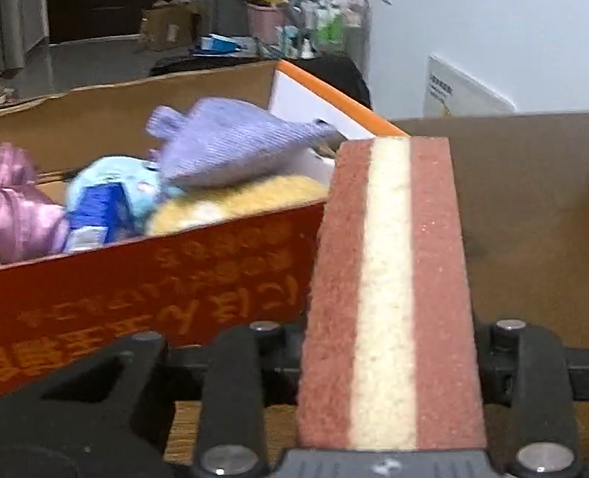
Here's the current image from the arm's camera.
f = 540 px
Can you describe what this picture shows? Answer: A black gripper is in front of a wooden table with a pink-and-cream striped block between its fingers, beside an open reddish box holding soft, colourful items.
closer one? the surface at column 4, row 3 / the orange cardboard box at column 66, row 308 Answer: orange cardboard box at column 66, row 308
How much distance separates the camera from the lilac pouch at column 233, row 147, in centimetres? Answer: 26.0
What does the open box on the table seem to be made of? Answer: It seems to be made of cardboard.
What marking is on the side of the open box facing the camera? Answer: Upside-down Japanese writing
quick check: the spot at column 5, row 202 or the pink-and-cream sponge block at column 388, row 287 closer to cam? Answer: pink-and-cream sponge block
